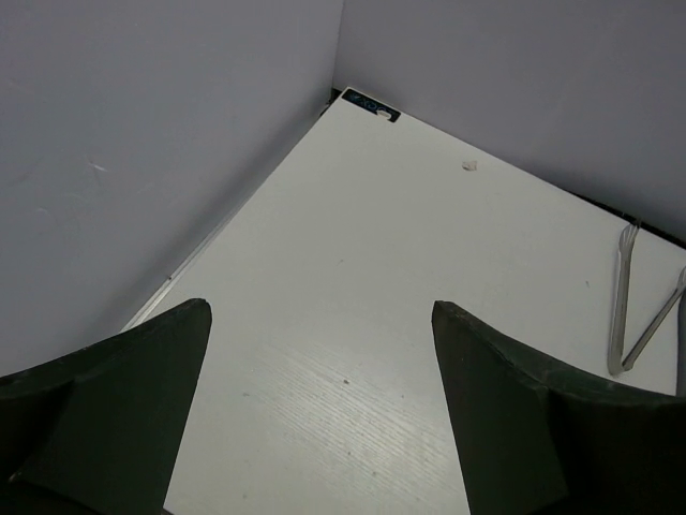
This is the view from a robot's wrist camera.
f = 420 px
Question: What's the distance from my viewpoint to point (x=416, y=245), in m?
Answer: Approx. 0.629 m.

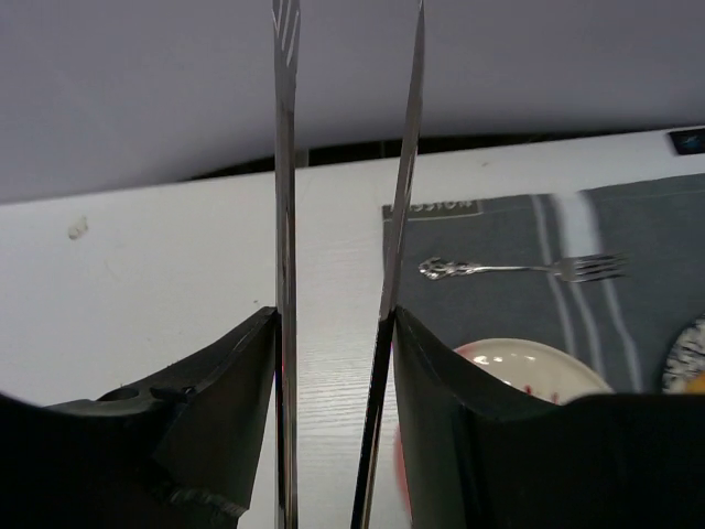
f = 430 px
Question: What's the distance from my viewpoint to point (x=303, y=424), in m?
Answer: Approx. 0.415 m.

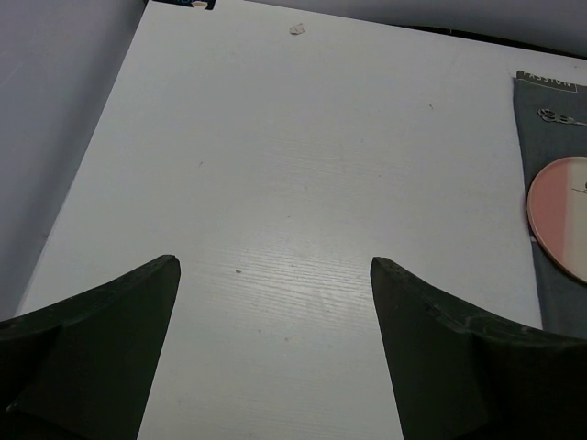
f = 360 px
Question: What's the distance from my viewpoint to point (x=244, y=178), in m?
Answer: Approx. 0.517 m.

